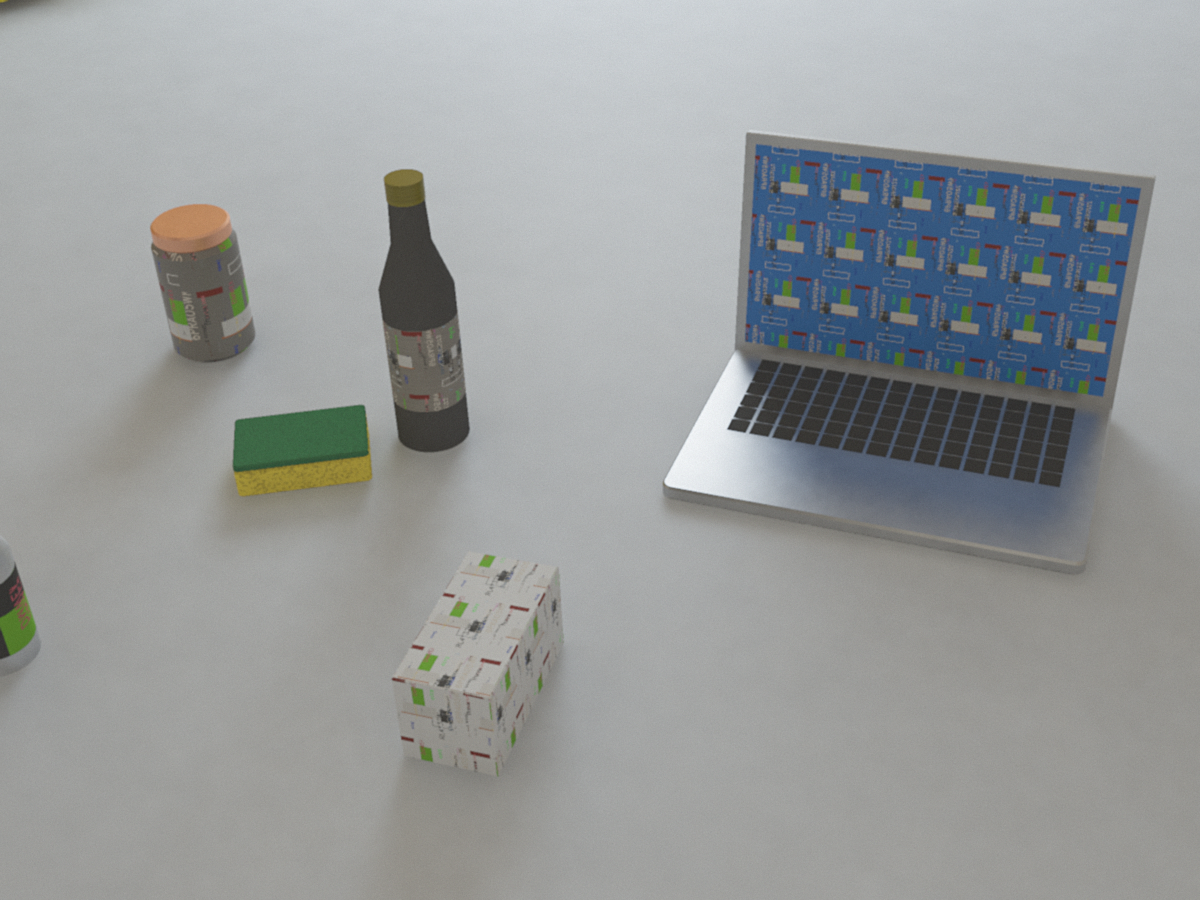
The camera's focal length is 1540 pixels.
**Question:** What length does the box near (479, 663) have, in meters?
**Answer:** 0.14 m

**Question:** I'd like to know the width of the jar. Answer in meters.
**Answer:** 0.07 m

**Question:** Tell me the actual length of the sponge near (301, 450). Answer in meters.
**Answer:** 0.11 m

**Question:** Judging by the image, how wide do you think the bottle near (421, 325) is, in meters?
**Answer:** 0.06 m

**Question:** Roughly how long would you say the jar is, in meters?
**Answer:** 0.14 m

**Question:** Measure longest side of the bottle near (421, 325). Answer in meters.
**Answer:** 0.24 m

